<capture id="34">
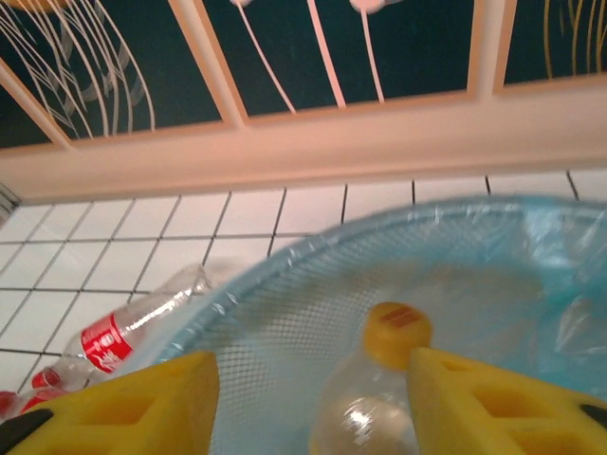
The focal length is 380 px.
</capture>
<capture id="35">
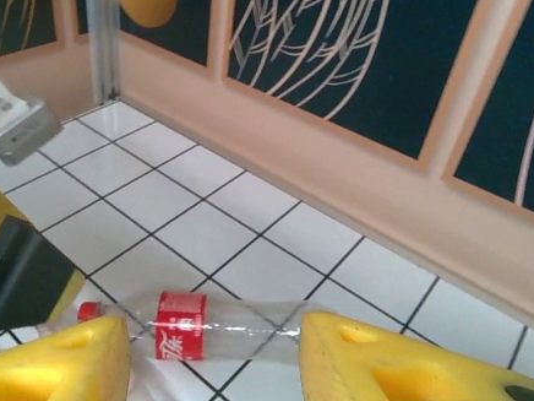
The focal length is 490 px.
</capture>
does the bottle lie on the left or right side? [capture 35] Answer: left
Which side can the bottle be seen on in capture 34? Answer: left
